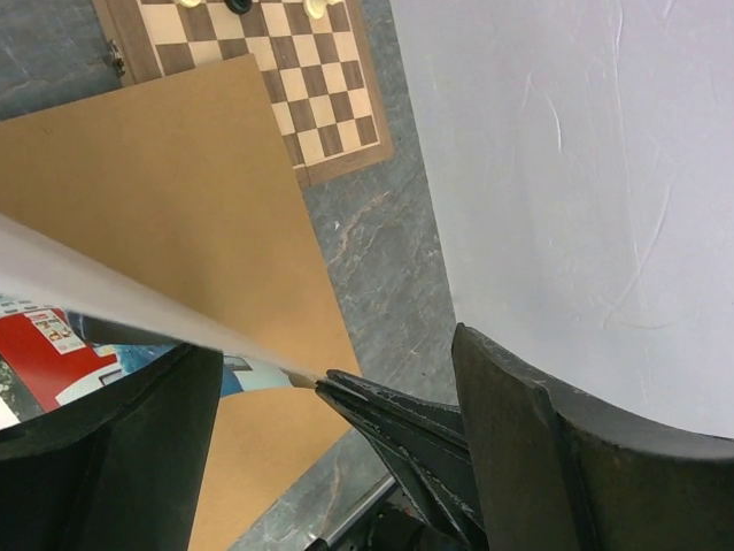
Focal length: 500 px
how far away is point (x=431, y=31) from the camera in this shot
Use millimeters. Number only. 657
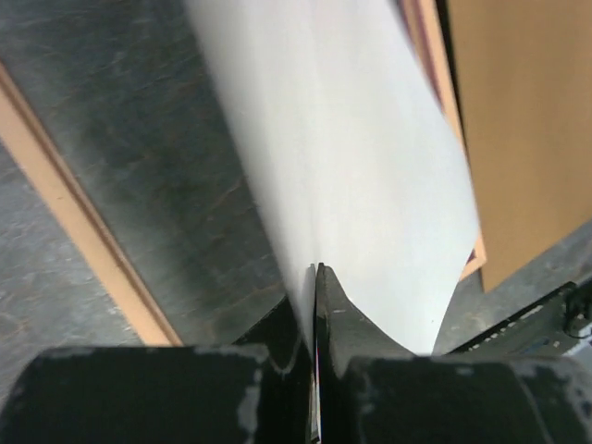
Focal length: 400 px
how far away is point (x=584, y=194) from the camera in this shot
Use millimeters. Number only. 512
